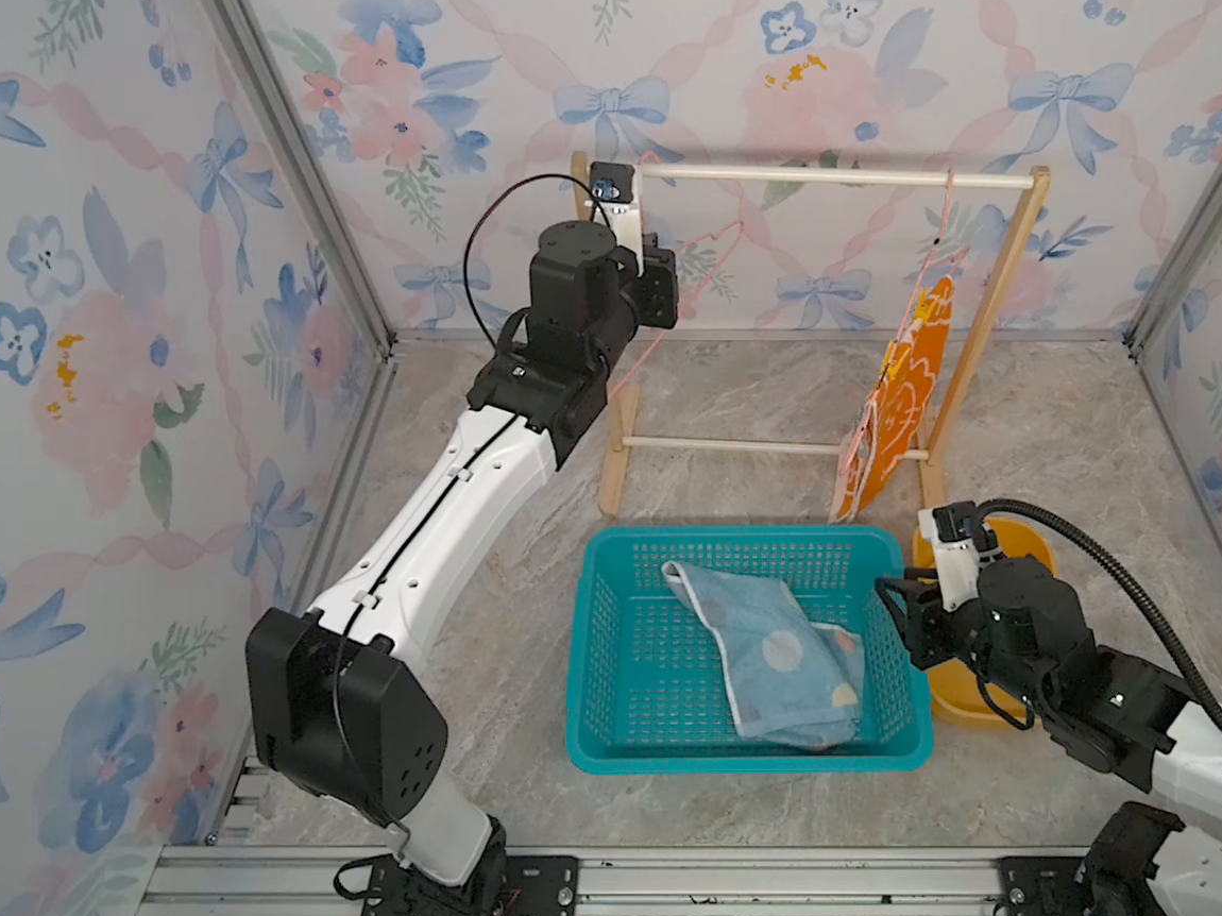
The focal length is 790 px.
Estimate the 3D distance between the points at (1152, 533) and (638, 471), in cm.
67.2
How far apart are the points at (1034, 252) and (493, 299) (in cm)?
80.9
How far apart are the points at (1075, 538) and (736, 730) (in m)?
0.434
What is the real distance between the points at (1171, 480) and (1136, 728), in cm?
62.9
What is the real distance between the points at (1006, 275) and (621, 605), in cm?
56.2
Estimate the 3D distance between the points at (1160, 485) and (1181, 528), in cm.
6.7
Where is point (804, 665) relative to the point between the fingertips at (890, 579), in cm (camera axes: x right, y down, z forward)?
-8.1, 10.4, 5.5
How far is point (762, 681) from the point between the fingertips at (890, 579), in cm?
18.0
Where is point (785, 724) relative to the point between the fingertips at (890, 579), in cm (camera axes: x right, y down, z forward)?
-10.5, 15.6, 2.5
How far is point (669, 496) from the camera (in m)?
1.050
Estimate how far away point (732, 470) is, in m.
1.081
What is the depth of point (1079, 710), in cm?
58.2
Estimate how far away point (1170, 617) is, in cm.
94.5
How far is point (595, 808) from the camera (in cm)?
81.4
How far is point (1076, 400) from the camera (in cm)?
116.3
